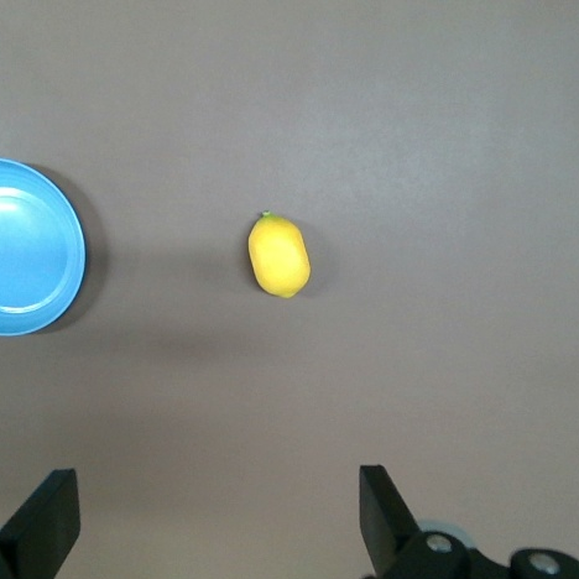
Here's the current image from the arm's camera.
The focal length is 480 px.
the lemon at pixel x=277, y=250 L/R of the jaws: Right
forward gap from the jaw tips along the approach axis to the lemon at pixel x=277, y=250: 31.8 centimeters
